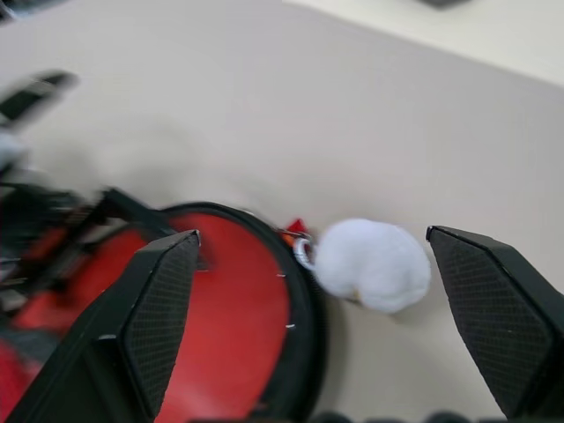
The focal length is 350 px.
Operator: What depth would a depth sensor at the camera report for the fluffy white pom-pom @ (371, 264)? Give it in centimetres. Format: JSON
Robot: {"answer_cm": 19.5}
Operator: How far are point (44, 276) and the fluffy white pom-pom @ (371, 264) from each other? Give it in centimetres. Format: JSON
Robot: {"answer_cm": 19.5}
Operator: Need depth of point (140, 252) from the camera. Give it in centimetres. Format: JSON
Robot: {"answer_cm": 7.9}
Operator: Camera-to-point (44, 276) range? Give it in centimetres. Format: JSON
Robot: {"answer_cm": 20.8}
